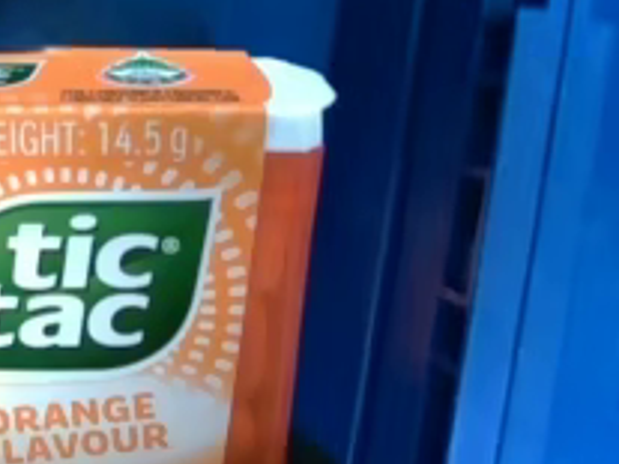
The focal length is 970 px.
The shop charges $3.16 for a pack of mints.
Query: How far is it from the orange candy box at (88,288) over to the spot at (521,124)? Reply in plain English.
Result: Roughly 86 millimetres.
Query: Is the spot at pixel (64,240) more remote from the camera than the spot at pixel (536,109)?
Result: No
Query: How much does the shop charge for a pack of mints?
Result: $3.16
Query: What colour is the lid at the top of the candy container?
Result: The lid is white.
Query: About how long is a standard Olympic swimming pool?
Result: 50 metres
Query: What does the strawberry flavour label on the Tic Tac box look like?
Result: The label on the Tic Tac box actually says orange flavour, not strawberry.
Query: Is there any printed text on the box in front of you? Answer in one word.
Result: Yes
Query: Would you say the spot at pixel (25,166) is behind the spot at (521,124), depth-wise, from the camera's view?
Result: No
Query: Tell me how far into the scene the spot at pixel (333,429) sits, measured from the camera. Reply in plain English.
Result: It's roughly 190 millimetres from the lens.
